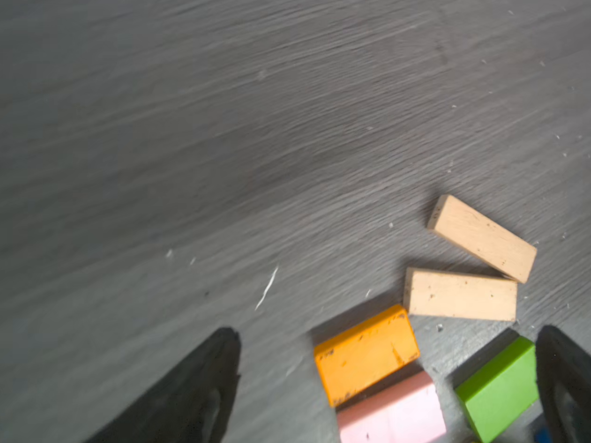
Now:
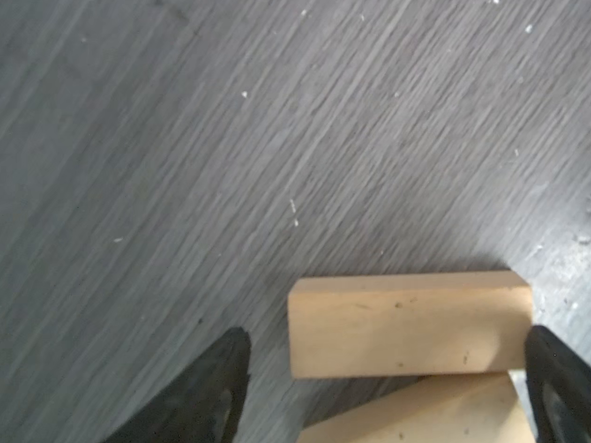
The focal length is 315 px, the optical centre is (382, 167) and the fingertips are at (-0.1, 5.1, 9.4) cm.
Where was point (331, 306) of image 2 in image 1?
[463, 209]
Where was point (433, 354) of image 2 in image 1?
[492, 253]
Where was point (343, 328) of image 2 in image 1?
[464, 221]
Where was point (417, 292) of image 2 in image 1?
[495, 224]
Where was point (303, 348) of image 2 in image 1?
[445, 219]
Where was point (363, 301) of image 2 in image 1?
[476, 214]
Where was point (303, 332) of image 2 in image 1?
[448, 212]
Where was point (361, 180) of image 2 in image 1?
[482, 170]
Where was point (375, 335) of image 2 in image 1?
[474, 231]
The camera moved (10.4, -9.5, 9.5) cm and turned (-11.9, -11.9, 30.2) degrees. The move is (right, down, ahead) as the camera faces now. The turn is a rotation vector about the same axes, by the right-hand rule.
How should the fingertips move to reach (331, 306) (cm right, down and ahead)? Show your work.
In image 1: (463, 209)
Lens distortion: small
With the camera's turn undone = (463, 209) rotated by (11.9, 11.9, -30.2) degrees = (530, 78)
Parallax in y = 78 - 306 = -228 px
Pixels from centre = 78 - 167 = -89 px
Depth = (focal length * move down - pixels from centre * move ahead) / parallax = (315 * (-9.5) - (-89) * 9.5) / (-228) = (-2992.5 - (-845.5)) / (-228) = -2147 / (-228) = 9.4 cm
Right of the camera: about -1.5 cm
Down from the camera: about 3.9 cm
Offset = (right, down, depth) - fingertips = (-1.5, 3.9, 9.4) - (-0.1, 5.1, 9.4) = (-1.4, -1.2, 0.0) cm
Is that point where the fingertips would close? maybe
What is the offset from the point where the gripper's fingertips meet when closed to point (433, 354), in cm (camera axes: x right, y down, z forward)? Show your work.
In image 1: (492, 253)
Lens distortion: small
With the camera's turn undone = (492, 253) rotated by (11.9, 11.9, -30.2) degrees = (582, 103)
Parallax in y = 103 - 354 = -251 px
Pixels from centre = 103 - 167 = -64 px
Depth = (focal length * move down - pixels from centre * move ahead) / parallax = (315 * (-9.5) - (-64) * 9.5) / (-251) = (-2992.5 - (-608)) / (-251) = -2384.5 / (-251) = 9.5 cm
Right of the camera: about 1.5 cm
Down from the camera: about 5.3 cm
Offset = (right, down, depth) - fingertips = (1.5, 5.3, 9.5) - (-0.1, 5.1, 9.4) = (1.6, 0.2, 0.1) cm
Is that point where the fingertips would close? yes
